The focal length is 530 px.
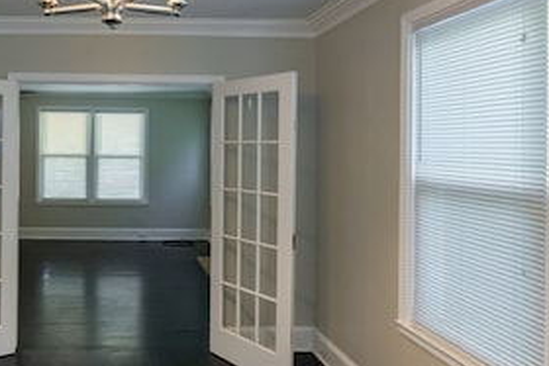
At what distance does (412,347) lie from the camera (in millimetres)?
3028

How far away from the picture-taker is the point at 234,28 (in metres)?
3.98

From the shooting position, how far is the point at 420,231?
3.01 metres

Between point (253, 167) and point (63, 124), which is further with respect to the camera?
point (63, 124)

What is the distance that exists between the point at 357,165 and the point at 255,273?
3.26ft

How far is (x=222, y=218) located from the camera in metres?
3.96

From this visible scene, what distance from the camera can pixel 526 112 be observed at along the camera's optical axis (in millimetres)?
2304

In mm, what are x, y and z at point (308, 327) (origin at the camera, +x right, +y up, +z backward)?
(198, -1094, -4320)

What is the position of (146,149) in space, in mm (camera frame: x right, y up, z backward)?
(-2143, 548, -8453)

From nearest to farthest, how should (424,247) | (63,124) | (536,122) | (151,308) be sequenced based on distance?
(536,122) < (424,247) < (151,308) < (63,124)

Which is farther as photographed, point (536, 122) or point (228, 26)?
point (228, 26)

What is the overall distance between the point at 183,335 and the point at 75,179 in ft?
15.4

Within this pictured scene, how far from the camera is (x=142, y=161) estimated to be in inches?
333

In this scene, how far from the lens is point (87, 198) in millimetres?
8206

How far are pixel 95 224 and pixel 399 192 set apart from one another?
6.31 metres

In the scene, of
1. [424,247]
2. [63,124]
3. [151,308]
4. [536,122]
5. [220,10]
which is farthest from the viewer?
[63,124]

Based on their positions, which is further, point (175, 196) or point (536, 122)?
point (175, 196)

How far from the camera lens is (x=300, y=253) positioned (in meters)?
4.25

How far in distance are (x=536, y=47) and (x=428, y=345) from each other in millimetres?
1444

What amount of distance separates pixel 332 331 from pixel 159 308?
6.07 ft

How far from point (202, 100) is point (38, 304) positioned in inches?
183

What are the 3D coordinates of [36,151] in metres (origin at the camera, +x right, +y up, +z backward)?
(-3.86, 0.49, -7.89)

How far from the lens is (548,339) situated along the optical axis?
7.26 ft
